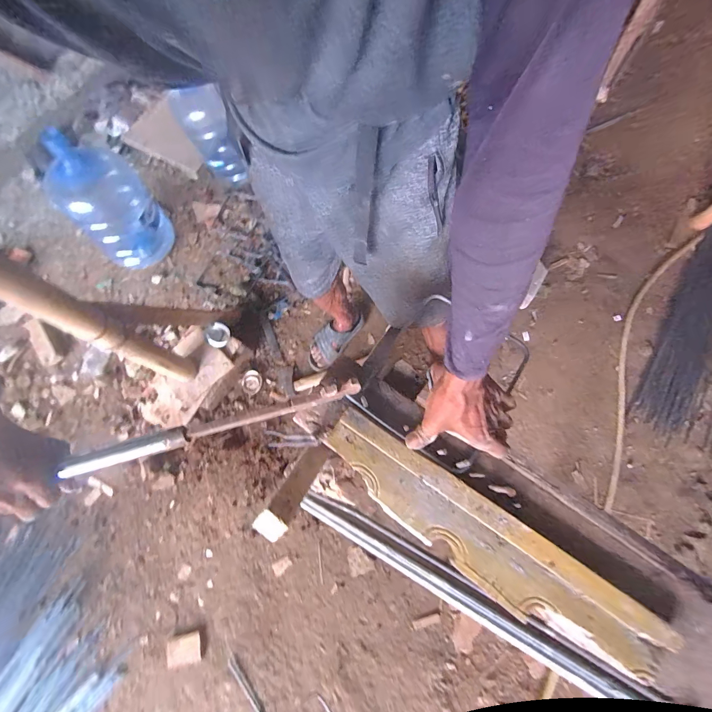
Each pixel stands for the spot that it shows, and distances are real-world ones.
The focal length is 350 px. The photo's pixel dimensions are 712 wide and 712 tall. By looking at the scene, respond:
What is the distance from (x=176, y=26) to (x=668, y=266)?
6.324ft

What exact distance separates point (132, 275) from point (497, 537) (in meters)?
1.665

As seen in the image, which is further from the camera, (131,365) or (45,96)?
(45,96)

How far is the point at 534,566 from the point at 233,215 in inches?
66.47

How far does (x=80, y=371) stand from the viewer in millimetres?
1339

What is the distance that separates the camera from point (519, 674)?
40.14 inches

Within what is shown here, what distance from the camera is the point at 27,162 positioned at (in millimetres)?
1583

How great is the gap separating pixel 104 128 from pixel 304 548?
6.888ft

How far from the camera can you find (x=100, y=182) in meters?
1.237

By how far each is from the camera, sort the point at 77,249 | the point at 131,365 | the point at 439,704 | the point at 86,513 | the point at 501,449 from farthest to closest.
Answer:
the point at 77,249 > the point at 131,365 > the point at 86,513 > the point at 439,704 > the point at 501,449

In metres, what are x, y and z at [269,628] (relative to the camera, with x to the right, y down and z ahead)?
(-0.254, 0.798, 1.025)

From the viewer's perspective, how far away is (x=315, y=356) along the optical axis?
132.3cm

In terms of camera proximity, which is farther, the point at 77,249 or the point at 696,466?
the point at 77,249

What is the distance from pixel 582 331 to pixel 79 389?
195.5cm

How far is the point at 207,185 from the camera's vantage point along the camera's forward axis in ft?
5.461

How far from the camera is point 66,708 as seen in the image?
1.006 metres

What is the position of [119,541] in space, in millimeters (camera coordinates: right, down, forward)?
(-776, 610, 1148)

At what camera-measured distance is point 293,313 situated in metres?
1.413

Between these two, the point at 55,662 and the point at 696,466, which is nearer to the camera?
the point at 55,662

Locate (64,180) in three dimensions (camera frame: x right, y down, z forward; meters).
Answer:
(-0.924, -0.556, 1.109)

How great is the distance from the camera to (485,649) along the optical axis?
1036mm

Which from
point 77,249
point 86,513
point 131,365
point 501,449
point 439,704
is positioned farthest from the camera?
point 77,249

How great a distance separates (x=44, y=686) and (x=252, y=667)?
618mm
